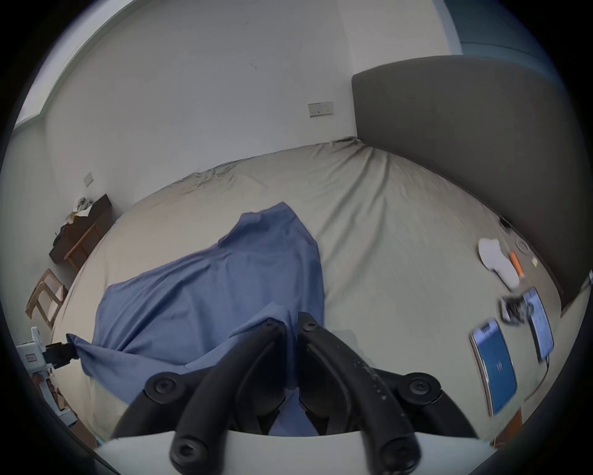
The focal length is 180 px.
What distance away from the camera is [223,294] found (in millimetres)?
293

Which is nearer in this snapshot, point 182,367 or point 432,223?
point 182,367

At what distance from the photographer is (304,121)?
1.044 metres

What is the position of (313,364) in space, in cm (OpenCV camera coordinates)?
(0.8, 5.9, 6.8)

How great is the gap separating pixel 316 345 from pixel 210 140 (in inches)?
52.73

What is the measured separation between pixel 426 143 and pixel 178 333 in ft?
3.226

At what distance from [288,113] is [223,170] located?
1.922ft

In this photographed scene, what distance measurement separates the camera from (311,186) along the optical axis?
0.581 m

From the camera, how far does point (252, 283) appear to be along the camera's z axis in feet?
0.991

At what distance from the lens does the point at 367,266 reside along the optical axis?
0.969 ft

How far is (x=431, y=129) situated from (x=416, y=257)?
58.5cm

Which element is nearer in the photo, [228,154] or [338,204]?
[338,204]

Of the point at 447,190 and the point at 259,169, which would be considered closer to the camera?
the point at 447,190

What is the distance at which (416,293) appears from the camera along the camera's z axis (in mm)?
234

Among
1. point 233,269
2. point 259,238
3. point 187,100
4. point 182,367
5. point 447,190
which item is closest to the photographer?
point 182,367

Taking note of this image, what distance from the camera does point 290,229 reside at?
39.9cm

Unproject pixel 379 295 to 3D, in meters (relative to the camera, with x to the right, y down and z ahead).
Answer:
(0.131, 0.091, 0.248)

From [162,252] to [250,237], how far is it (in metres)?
0.308

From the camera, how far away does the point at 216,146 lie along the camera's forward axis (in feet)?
3.438

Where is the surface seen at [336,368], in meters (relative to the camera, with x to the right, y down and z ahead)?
(0.016, 0.051, 0.055)

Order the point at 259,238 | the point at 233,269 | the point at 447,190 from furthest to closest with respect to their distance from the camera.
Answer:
the point at 447,190 → the point at 259,238 → the point at 233,269

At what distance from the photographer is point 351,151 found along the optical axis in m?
0.867

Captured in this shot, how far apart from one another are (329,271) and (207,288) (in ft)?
0.779
